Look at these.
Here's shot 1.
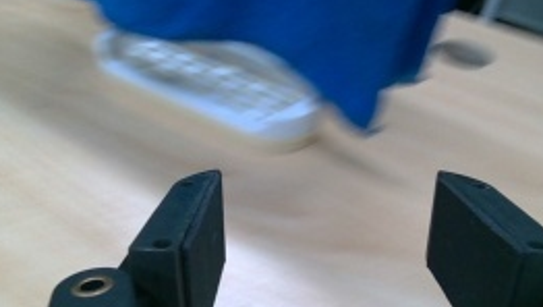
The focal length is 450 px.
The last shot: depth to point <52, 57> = 345 mm
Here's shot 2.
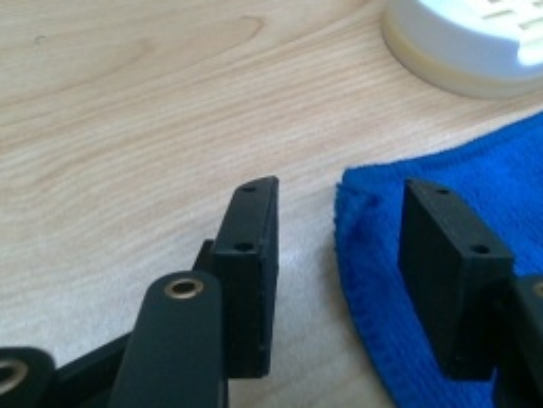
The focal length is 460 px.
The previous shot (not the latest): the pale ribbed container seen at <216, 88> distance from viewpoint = 307 mm
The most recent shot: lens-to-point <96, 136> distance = 136 mm
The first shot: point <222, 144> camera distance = 281 mm
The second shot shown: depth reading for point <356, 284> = 114 mm
